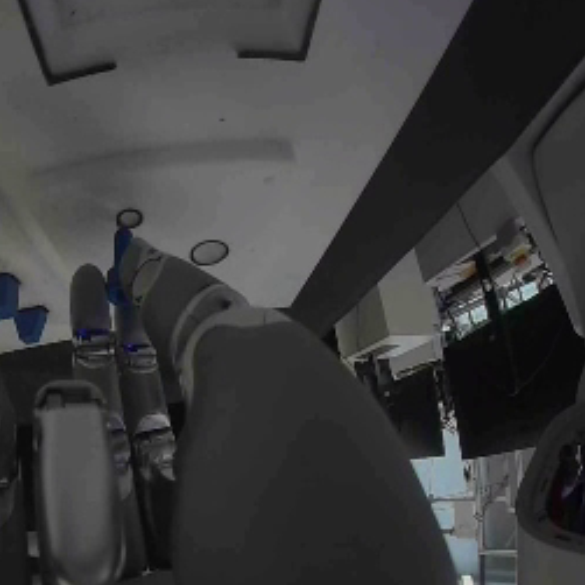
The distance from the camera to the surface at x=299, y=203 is 17.3 cm.
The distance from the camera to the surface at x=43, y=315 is 15.8 cm.
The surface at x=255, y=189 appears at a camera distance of 14.7 cm.
